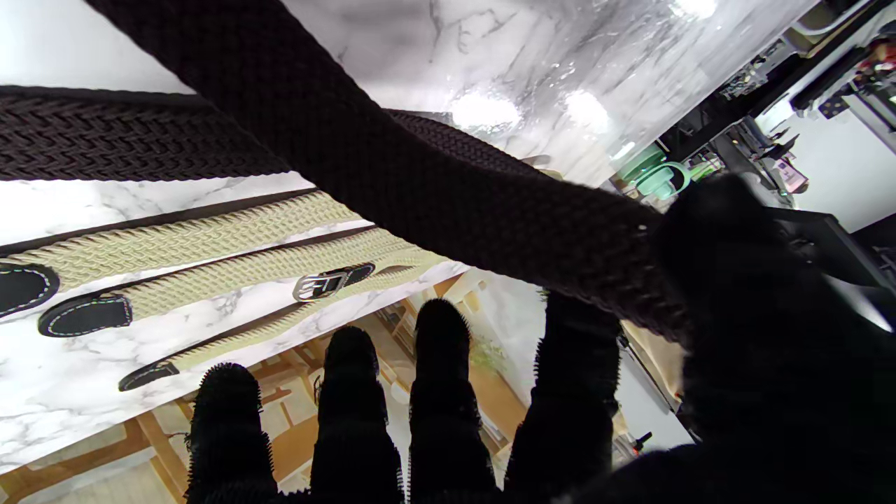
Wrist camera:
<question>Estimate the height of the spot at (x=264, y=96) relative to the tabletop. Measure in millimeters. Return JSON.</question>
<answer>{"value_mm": 51}</answer>
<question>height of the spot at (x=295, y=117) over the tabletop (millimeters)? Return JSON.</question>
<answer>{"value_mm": 58}</answer>
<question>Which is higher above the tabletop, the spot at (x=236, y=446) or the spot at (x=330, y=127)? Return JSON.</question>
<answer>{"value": "spot at (x=236, y=446)"}</answer>
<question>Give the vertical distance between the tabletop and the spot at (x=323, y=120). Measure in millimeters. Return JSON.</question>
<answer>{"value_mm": 62}</answer>
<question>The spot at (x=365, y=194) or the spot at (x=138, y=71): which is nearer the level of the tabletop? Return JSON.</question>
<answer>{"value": "spot at (x=138, y=71)"}</answer>
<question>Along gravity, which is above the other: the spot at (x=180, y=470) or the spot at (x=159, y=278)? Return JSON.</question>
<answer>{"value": "spot at (x=180, y=470)"}</answer>
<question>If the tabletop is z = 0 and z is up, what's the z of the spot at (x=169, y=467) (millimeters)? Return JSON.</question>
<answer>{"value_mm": 40}</answer>
